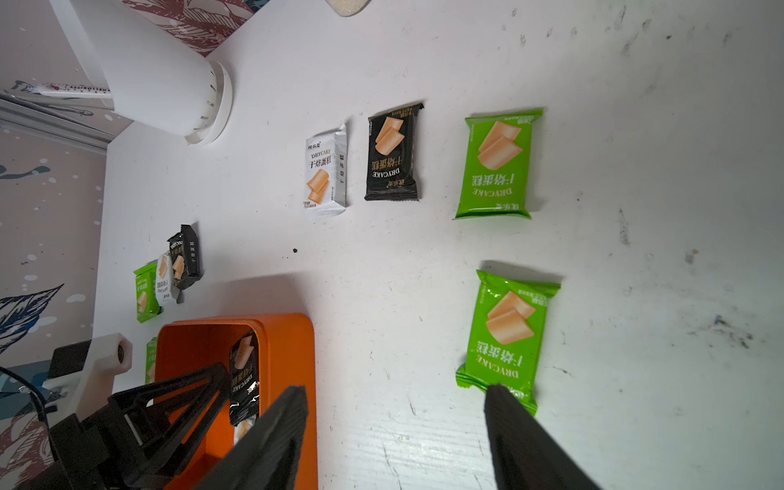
Please say whether the black cookie packet near (244, 377) appears left or right of the green cookie packet near (506, 334) in the photo.
left

Tell me whether the black cookie packet near (244, 377) has to head closer to the camera or farther from the camera to reach the green cookie packet near (506, 334).
closer

